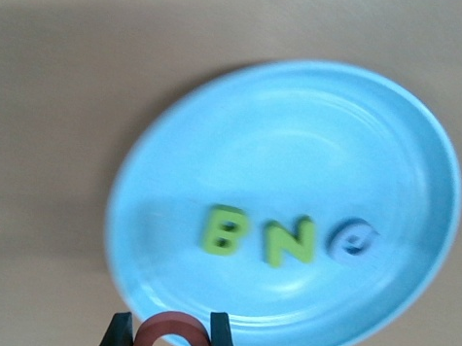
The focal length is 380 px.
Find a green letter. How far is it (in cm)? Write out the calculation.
Pixel: (228, 223)
Opposite edges: (207, 226), (242, 236)
Span in the image = sqrt((242 - 207)**2 + (236 - 226)**2) = 36 px
Physical span ~ 2.2 cm
Depth = focal length * physical span / span in the image = 380 * 2.2 / 36 = 23.2 cm
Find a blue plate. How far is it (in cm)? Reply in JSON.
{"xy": [286, 202], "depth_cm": 22.7}
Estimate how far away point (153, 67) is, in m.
0.193
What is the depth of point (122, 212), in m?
0.201
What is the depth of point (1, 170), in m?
0.214
